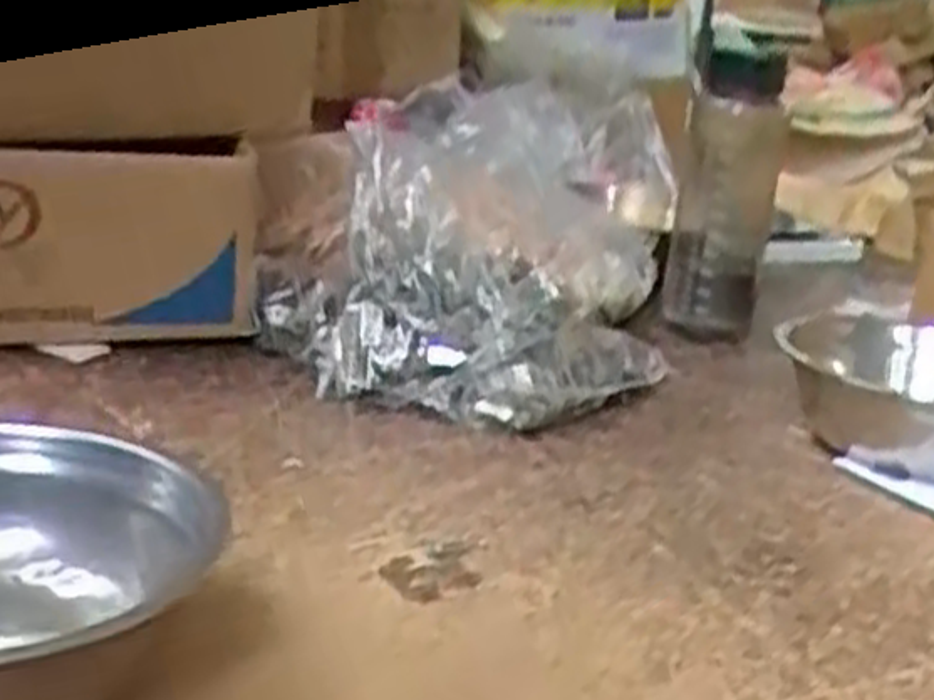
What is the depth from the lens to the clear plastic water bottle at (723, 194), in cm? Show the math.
Edges: (750, 55), (703, 340)
Real size across the line of sight ≈ 25.0 cm
Size in pixels = √((750 - 703)² + (340 - 55)²) = 289 px
Focal length ≈ 1240 px
Distance = focal length × real size / size in pixels = 1240 × 25.0 / 289 = 107.3 cm
